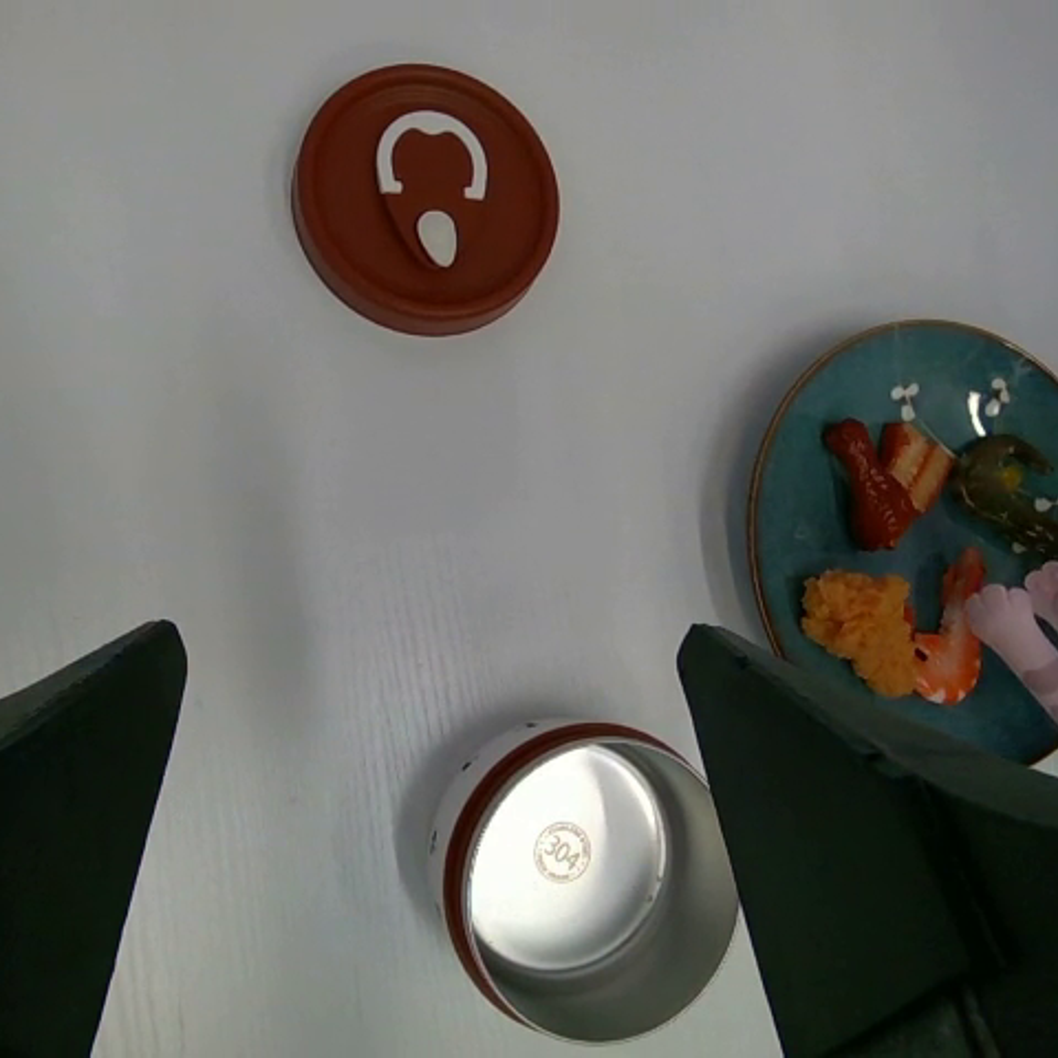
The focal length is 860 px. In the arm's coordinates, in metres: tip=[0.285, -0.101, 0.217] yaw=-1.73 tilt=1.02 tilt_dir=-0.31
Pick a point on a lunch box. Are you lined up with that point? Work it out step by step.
Lunch box: pixel (587, 882)
Spot straight below the gripper: (319, 648)
Offset right in the picture ~ 0.115 m
Offset up in the picture ~ -0.097 m
Picture right, in the arm's axes = (cos(yaw), sin(yaw)) = (cos(-1.73), sin(-1.73)) = (-0.159, -0.987)
Picture up, in the arm's axes = (-sin(yaw), cos(yaw)) = (0.987, -0.159)
Move = offset right * picture right + offset up * picture up = 0.115 * (-0.159, -0.987) + (-0.097) * (0.987, -0.159) = (-0.114, -0.098) m
New position = tip + move = (0.285, -0.101) + (-0.114, -0.098) = (0.171, -0.199) m
Distance to move = sqrt((-0.114)**2 + (-0.098)**2) = 0.150 m
Lined up (within 0.02 m)? 0.150 >= 0.02, so no
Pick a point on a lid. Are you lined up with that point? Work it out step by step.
Lid: pixel (426, 197)
Spot straight below the gripper: (319, 648)
Offset right in the picture ~ 0.037 m
Offset up in the picture ~ 0.188 m
Picture right, in the arm's axes = (cos(yaw), sin(yaw)) = (cos(-1.73), sin(-1.73)) = (-0.159, -0.987)
Picture up, in the arm's axes = (-sin(yaw), cos(yaw)) = (0.987, -0.159)
Move = offset right * picture right + offset up * picture up = 0.037 * (-0.159, -0.987) + 0.188 * (0.987, -0.159) = (0.180, -0.066) m
New position = tip + move = (0.285, -0.101) + (0.180, -0.066) = (0.465, -0.167) m
Distance to move = sqrt(0.180**2 + (-0.066)**2) = 0.192 m
Lined up (within 0.02 m)? 0.192 >= 0.02, so no
